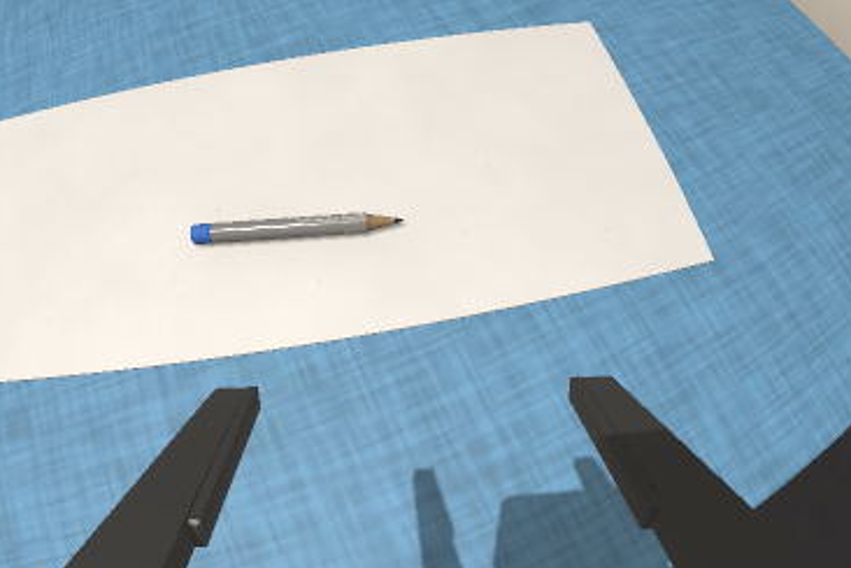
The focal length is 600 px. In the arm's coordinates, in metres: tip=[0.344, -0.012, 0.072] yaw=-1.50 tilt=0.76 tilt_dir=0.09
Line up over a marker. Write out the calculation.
Marker: at (289, 226)
Spot straight below the gripper: (411, 487)
Offset right in the image ≈ -0.062 m
Offset up in the image ≈ 0.134 m
Image right, in the arm's axes = (cos(yaw), sin(yaw)) = (cos(-1.50), sin(-1.50)) = (0.071, -0.997)
Image up, in the arm's axes = (-sin(yaw), cos(yaw)) = (0.997, 0.071)
Move = offset right · image right + offset up · image up = -0.062 · (0.071, -0.997) + 0.134 · (0.997, 0.071) = (0.129, 0.071) m
Goal = tip + move = (0.344, -0.012) + (0.129, 0.071) = (0.473, 0.059) m
Distance to move = √(0.129² + 0.071²) = 0.147 m
Lined up to begin with (within 0.02 m)? 0.147 ≥ 0.02, so no
